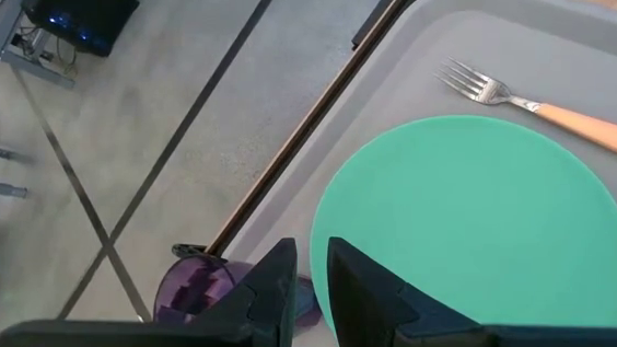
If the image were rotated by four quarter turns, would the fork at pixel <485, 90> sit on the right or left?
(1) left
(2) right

2

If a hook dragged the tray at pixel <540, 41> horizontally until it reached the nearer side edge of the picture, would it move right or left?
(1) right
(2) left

1

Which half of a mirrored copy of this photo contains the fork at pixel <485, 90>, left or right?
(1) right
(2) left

2

